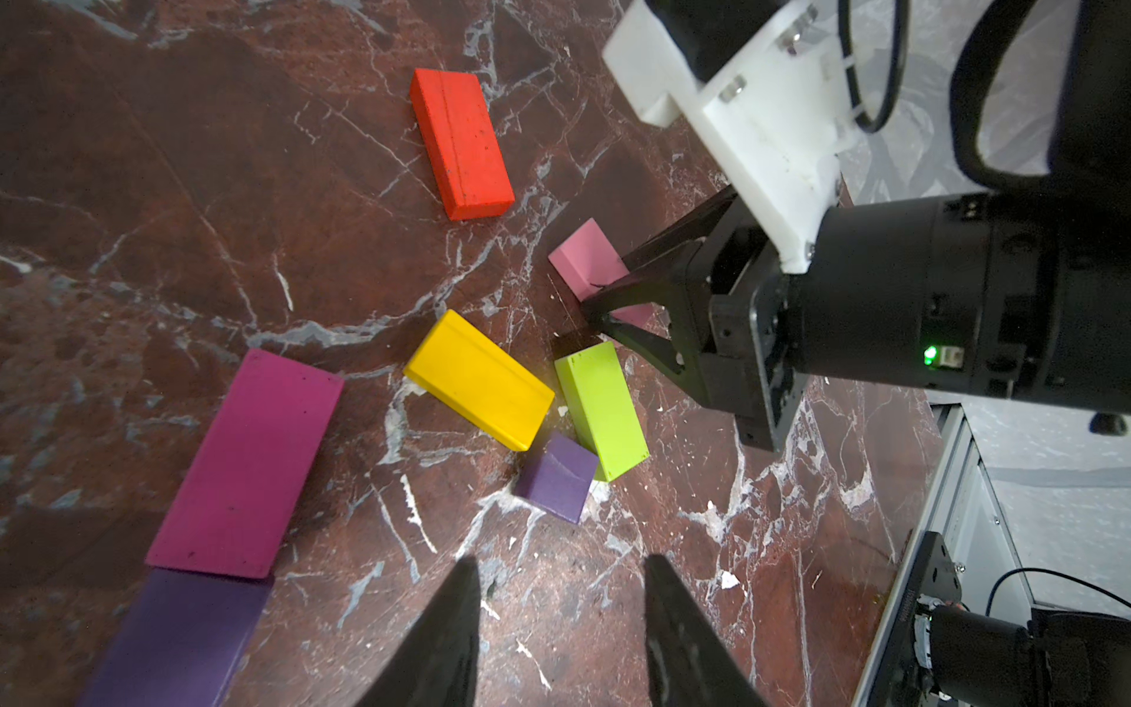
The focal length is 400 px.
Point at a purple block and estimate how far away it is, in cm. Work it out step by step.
Position in the image: (555, 479)
Edges: (528, 459), (588, 490)
Size in the image = sqrt((588 - 528)**2 + (490 - 459)**2) = 68 px
True size ~ 3.1 cm
Distance from the camera = focal length * true size / size in the image = 400 * 3.1 / 68 = 18.2 cm
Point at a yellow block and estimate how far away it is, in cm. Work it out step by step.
Position in the image: (457, 366)
Edges: (424, 340), (541, 422)
Size in the image = sqrt((541 - 424)**2 + (422 - 340)**2) = 143 px
True size ~ 5.9 cm
Distance from the camera = focal length * true size / size in the image = 400 * 5.9 / 143 = 16.5 cm
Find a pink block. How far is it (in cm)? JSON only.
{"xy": [221, 531], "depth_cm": 11.4}
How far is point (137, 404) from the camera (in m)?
0.120
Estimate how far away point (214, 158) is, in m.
0.140
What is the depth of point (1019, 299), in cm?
10.0
